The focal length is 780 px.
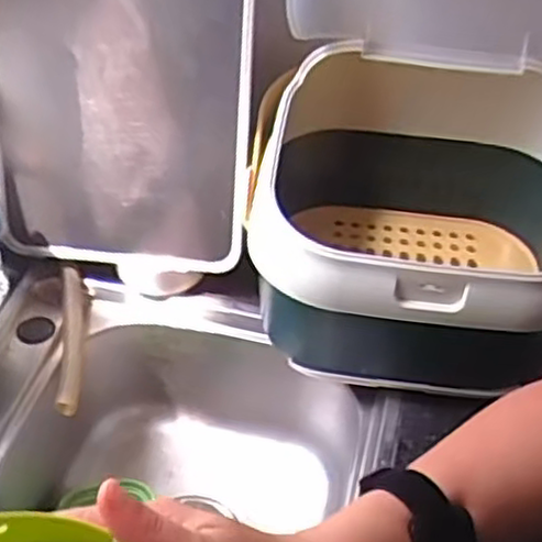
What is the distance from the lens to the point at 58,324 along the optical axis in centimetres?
82.3

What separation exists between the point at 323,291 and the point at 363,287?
1.29 inches

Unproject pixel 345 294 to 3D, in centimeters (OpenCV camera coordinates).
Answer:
(6.2, 2.0, 64.5)

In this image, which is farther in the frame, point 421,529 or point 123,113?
point 123,113

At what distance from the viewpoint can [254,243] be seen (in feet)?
2.226

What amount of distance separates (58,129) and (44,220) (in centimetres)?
9.0

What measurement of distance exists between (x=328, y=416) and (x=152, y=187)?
0.306 meters

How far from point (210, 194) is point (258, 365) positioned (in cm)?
19.8

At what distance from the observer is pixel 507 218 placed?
2.895ft

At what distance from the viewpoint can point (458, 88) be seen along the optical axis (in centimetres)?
76.7

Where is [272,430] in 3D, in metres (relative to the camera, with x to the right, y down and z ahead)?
(0.001, 0.185, 0.886)

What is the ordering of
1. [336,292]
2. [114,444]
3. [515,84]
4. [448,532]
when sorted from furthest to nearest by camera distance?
1. [114,444]
2. [515,84]
3. [336,292]
4. [448,532]

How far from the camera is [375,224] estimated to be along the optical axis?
2.913 feet

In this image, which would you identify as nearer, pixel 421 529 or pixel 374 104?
pixel 421 529

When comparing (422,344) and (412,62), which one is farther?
(412,62)

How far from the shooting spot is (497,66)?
0.745m

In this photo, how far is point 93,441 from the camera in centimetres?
86.6

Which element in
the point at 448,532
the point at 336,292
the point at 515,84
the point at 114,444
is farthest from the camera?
the point at 114,444

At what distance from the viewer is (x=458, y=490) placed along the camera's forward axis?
37.3cm

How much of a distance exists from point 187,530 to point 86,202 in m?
0.526

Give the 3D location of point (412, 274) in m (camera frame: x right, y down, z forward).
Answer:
(0.115, 0.004, 0.633)

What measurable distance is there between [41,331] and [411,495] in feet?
1.725

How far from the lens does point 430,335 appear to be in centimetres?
65.7
